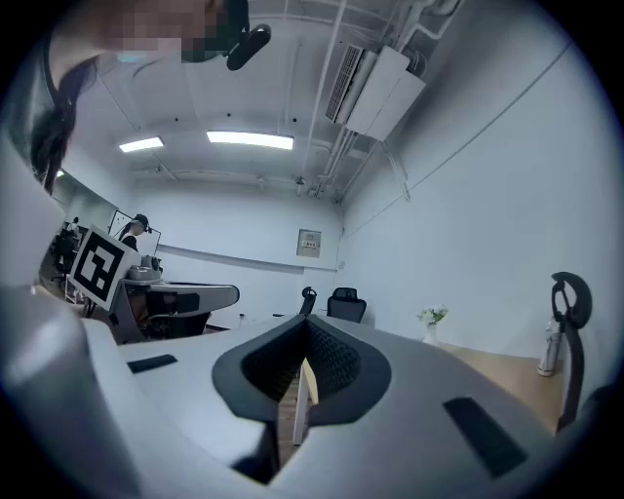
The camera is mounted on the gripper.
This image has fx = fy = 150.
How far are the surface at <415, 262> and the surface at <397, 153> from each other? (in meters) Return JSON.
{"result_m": 1.36}
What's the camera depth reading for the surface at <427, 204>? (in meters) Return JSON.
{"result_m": 1.09}
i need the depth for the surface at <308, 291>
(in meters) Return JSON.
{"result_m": 2.07}
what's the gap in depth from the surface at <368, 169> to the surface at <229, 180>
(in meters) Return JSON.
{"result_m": 0.60}
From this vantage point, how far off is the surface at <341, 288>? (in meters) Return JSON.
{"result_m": 1.87}
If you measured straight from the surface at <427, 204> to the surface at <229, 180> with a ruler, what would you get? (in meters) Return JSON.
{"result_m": 3.48}
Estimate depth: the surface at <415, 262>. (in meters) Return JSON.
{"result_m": 1.18}
